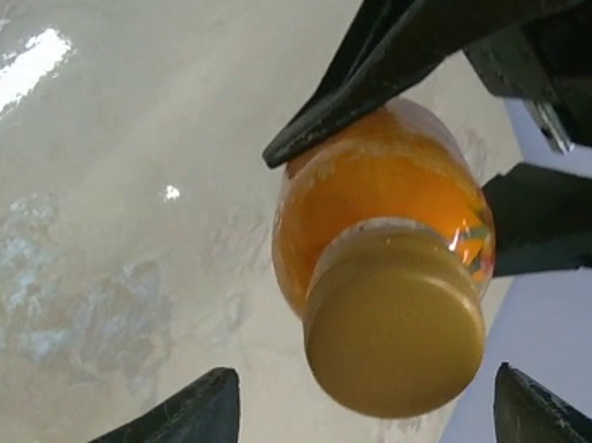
On the screen, which way vertically is the gold cap @ column 395, row 335 from the orange bottle? Up or down?
(A) down
(B) up
Answer: A
With the wrist camera held in place, toward which side should the gold cap @ column 395, row 335 be moved to centre it horizontally in the image?
(A) left
(B) right
Answer: A
